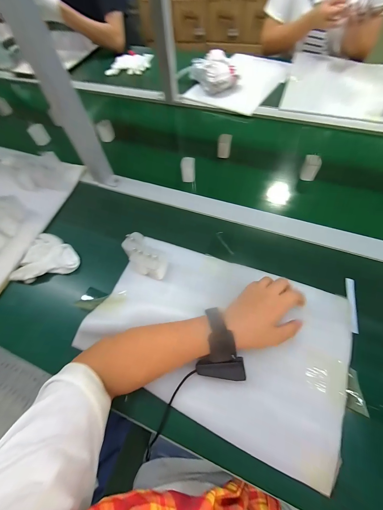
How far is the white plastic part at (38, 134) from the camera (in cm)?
68.1
